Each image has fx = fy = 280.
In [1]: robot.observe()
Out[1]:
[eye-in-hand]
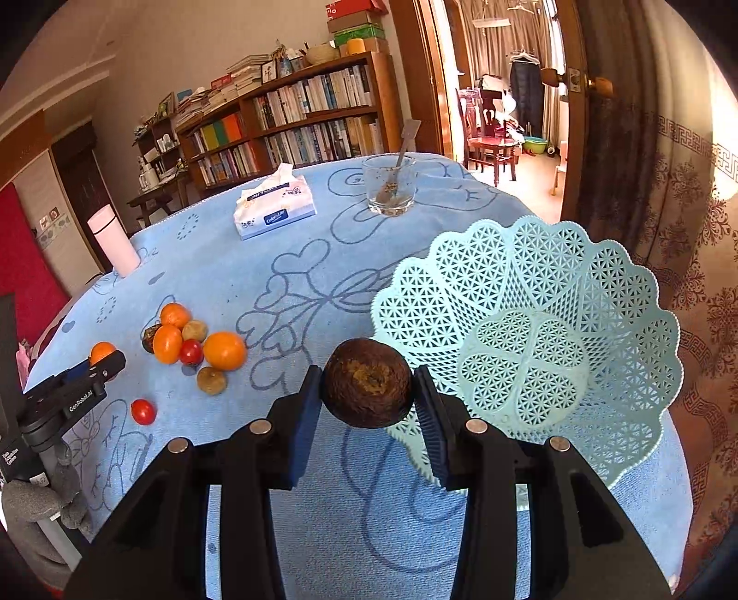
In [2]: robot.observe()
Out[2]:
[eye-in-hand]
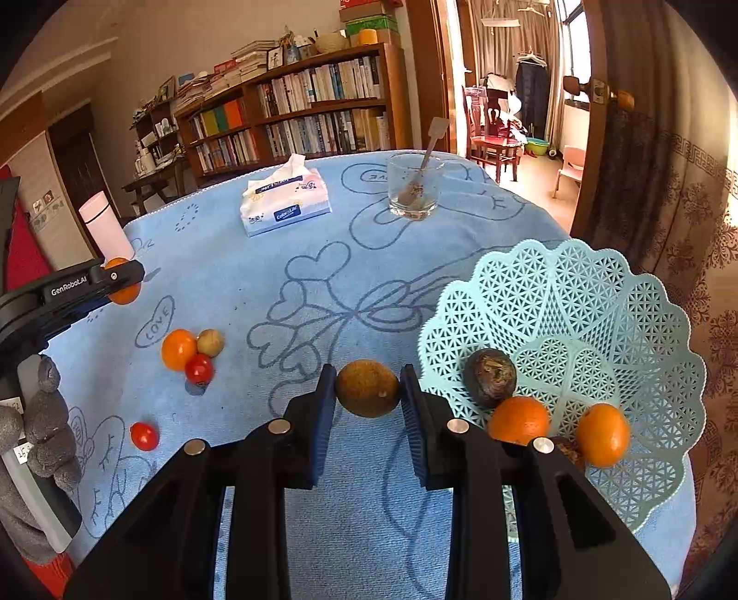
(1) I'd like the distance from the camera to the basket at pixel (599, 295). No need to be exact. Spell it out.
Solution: seventeen centimetres
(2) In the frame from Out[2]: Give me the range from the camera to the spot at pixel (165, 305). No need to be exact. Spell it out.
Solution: thirty centimetres
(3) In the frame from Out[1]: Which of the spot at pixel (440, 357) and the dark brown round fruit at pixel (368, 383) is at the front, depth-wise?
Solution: the dark brown round fruit at pixel (368, 383)
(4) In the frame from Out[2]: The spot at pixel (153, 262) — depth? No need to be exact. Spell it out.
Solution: thirty-eight centimetres
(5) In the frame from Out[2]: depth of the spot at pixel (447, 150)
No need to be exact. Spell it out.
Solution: one hundred twenty-two centimetres
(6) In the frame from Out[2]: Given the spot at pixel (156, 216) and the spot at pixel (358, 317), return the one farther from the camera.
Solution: the spot at pixel (156, 216)
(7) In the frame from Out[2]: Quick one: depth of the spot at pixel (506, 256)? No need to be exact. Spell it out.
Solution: twenty centimetres
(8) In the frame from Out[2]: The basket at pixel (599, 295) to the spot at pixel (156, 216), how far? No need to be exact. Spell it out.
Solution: seventy-four centimetres
